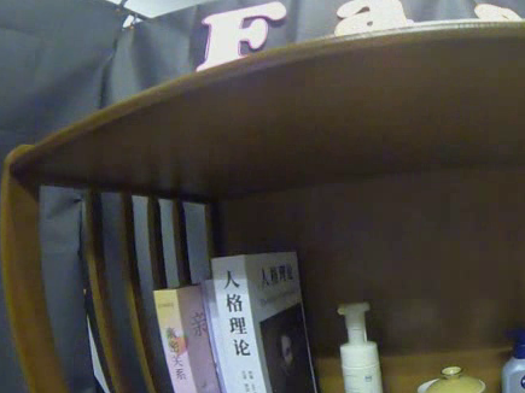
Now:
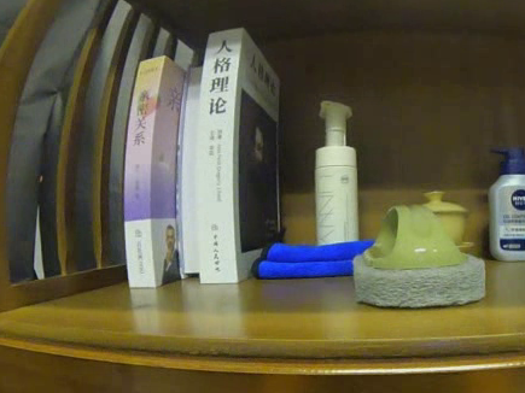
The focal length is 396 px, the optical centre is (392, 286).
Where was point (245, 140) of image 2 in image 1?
[273, 361]
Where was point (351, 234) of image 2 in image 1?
out of view
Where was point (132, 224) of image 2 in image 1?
out of view
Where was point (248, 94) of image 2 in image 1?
[266, 319]
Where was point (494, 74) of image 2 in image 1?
[512, 217]
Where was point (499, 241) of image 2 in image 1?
out of view
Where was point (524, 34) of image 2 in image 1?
out of view
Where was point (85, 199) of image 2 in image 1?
out of view
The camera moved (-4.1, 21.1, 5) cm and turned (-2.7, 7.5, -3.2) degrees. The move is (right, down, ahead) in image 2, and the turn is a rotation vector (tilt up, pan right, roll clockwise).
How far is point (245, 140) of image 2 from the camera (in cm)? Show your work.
In image 1: (273, 361)
Lens distortion: too large to triangulate
Depth ≈ 31.8 cm
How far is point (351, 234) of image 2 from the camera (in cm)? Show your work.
In image 1: out of view, so can't triangulate
Depth ≈ 38.9 cm
